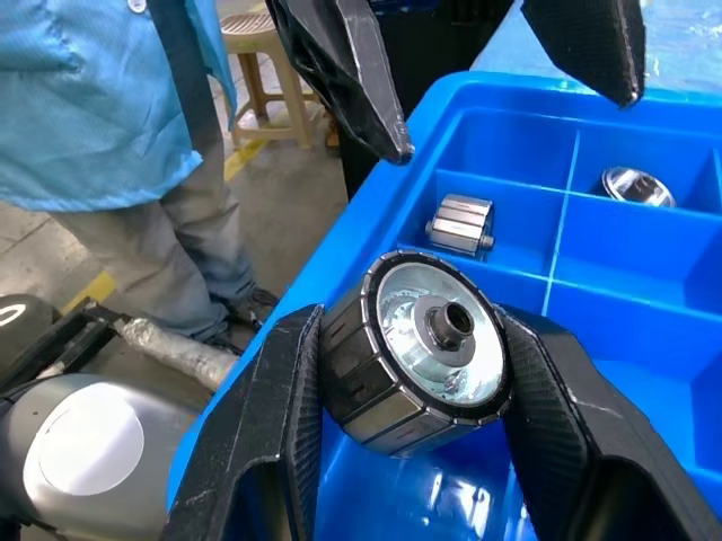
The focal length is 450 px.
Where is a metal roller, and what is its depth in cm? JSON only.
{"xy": [414, 371], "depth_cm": 7.6}
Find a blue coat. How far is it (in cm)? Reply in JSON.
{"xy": [96, 138], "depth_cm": 52.2}
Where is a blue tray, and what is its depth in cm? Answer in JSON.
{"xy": [625, 273], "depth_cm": 17.5}
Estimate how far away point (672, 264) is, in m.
0.168
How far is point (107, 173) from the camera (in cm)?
56.2
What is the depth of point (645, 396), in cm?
14.5
